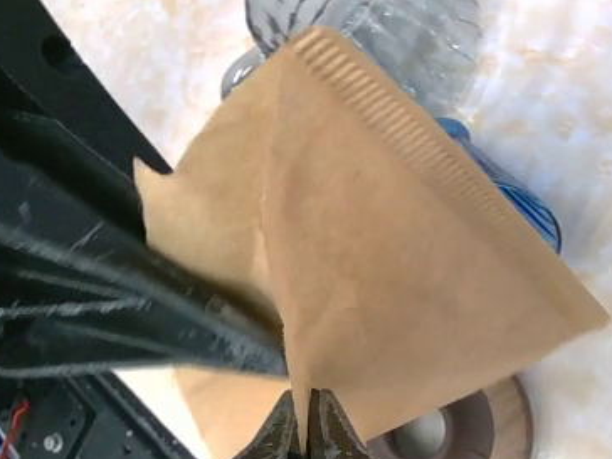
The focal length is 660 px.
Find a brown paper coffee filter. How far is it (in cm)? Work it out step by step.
Location: (320, 199)
Endpoints: (283, 324), (470, 158)
Span in the image = sqrt((470 - 283)^2 + (324 - 158)^2) = 250 px
Actual span: about 5.3 cm
Depth = focal length * actual span / span in the image = 660 * 5.3 / 250 = 14.0 cm
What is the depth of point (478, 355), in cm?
16.2
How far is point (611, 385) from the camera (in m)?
0.298
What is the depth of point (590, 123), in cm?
31.9
